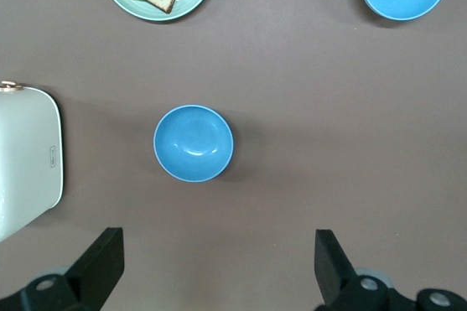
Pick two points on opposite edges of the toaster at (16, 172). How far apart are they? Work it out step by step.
Physical size ≈ 24.4 cm
Edge pixels: (16, 83), (16, 230)
Size in the image = 230 − 83 = 147 px
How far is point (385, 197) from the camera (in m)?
0.605
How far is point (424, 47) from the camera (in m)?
0.553
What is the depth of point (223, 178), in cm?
61.0
